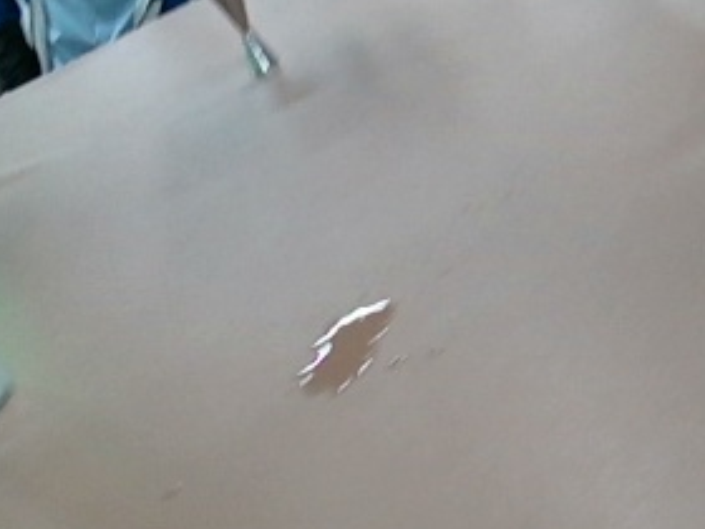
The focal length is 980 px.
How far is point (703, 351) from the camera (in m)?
0.51
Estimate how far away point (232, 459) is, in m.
0.59
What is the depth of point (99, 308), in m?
0.85
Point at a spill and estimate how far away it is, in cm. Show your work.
Pixel: (348, 348)
Opposite edges: (307, 390), (392, 304)
Size in the image = √((392 − 307)² + (390 − 304)²) = 121 px
Real size ≈ 8.3 cm
Distance from the camera = focal length × real size / size in the image = 980 × 8.3 / 121 = 67.2 cm
